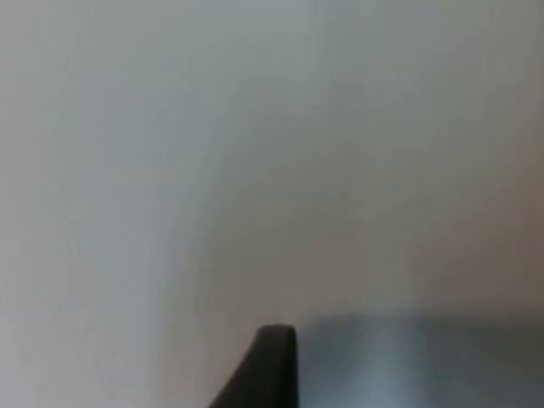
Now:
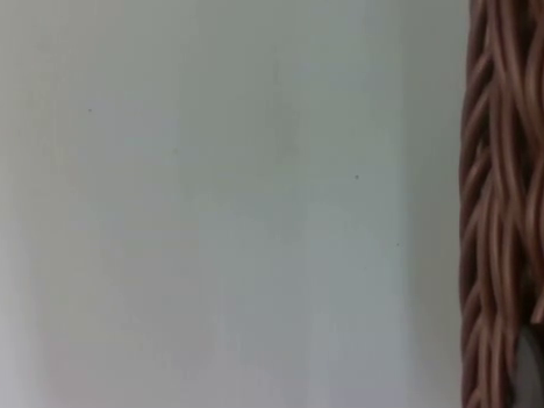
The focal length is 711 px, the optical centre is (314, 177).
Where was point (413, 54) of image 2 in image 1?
out of view
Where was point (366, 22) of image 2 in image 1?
out of view
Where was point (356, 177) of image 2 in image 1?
out of view
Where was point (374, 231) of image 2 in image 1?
out of view
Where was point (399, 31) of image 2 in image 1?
out of view
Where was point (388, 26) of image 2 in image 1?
out of view
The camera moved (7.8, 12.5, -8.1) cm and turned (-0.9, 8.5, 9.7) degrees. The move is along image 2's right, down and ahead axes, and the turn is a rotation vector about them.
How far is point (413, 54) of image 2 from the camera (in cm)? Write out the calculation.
Same point in image 1: out of view, so can't triangulate
Estimated depth ≈ 27.2 cm
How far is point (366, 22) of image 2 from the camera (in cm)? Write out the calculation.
Same point in image 1: out of view, so can't triangulate
Estimated depth ≈ 26.2 cm
